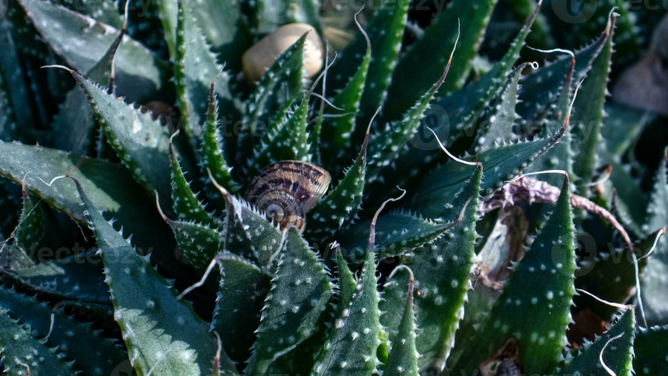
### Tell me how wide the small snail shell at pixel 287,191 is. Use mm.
21 millimeters, roughly.

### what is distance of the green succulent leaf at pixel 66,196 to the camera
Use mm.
255 millimeters or so.

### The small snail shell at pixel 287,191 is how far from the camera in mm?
Roughly 247 millimeters.

